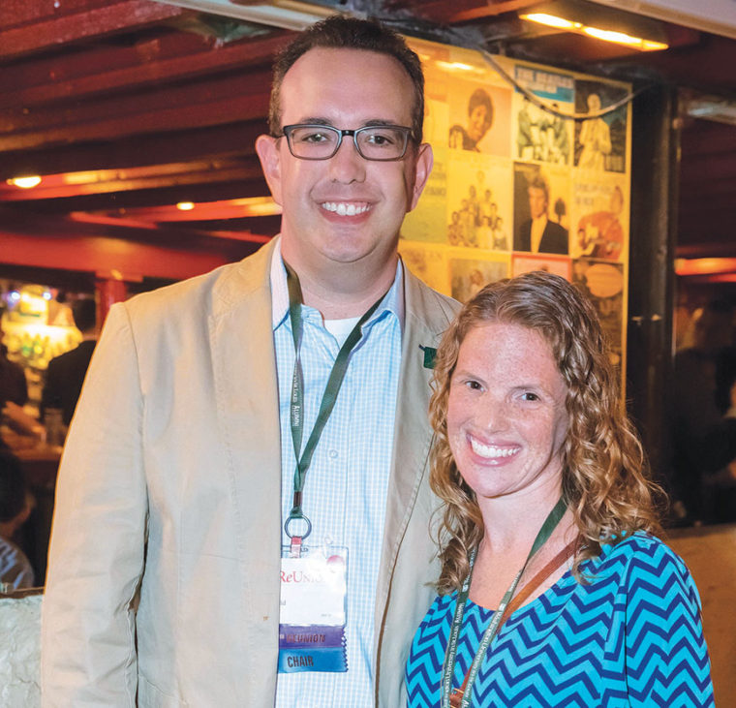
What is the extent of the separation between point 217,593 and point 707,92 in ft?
10.7

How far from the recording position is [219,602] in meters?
1.73

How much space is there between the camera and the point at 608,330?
3.86 metres

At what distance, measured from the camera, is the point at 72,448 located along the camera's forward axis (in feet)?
5.83

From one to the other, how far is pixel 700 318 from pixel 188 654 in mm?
3124

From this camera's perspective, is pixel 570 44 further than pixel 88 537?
Yes

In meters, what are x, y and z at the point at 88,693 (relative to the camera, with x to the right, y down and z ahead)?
(-0.49, 0.60, 1.72)

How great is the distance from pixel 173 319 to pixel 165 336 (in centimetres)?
4

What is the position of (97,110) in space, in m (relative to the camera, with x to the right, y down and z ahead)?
(-0.79, -0.71, 2.85)

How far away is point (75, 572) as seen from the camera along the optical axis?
1.74 metres

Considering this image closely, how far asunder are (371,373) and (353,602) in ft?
1.43

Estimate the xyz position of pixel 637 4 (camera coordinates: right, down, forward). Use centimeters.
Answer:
(86, -111, 312)

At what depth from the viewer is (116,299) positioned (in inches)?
113

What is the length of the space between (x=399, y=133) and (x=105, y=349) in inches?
27.7

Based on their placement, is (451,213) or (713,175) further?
(713,175)

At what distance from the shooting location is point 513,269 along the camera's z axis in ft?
11.8

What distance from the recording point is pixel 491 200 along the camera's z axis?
11.5 feet

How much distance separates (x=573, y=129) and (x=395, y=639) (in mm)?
2492

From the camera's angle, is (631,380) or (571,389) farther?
(631,380)

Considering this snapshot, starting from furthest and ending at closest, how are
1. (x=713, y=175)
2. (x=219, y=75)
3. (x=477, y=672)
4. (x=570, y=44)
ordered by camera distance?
(x=713, y=175) > (x=570, y=44) > (x=219, y=75) > (x=477, y=672)

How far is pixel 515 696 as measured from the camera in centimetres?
155

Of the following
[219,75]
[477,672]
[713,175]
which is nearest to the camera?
[477,672]

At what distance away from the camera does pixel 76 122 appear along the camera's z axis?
2818mm
